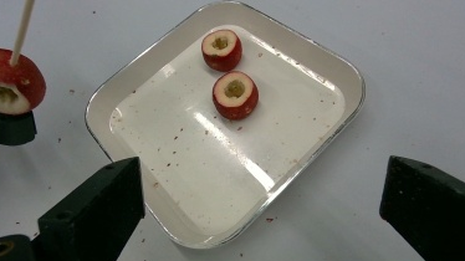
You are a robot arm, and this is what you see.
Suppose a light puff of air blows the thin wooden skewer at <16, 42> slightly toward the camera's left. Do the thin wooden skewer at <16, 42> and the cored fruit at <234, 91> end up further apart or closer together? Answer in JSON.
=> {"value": "further apart"}
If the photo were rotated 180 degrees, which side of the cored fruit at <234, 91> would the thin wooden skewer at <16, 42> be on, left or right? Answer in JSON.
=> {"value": "right"}
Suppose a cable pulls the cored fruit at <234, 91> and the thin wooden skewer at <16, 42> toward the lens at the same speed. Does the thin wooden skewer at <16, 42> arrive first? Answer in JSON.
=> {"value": "yes"}
